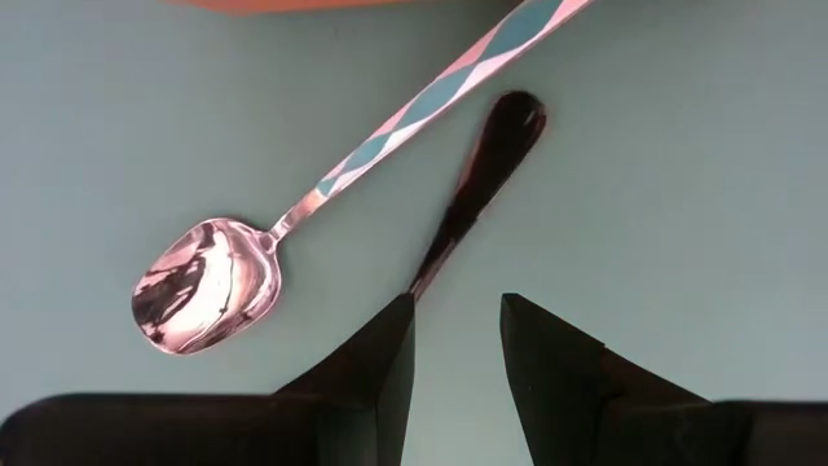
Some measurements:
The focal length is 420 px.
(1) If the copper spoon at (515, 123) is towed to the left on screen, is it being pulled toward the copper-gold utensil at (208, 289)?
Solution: yes
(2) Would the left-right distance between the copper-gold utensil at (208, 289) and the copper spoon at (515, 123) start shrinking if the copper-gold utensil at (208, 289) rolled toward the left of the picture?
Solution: no
